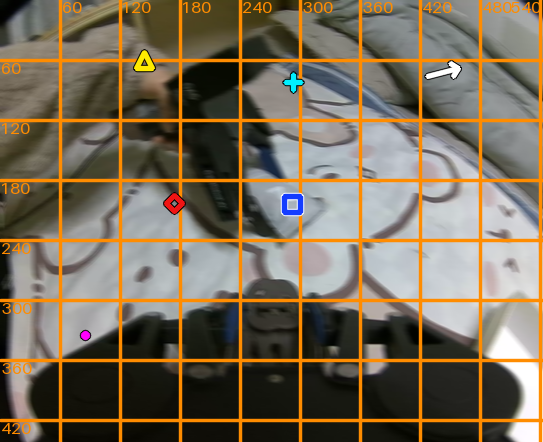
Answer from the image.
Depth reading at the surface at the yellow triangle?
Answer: About 178 mm
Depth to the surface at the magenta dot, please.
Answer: About 184 mm
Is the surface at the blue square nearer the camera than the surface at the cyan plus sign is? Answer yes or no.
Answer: Yes
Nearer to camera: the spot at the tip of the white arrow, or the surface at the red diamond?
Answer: The surface at the red diamond
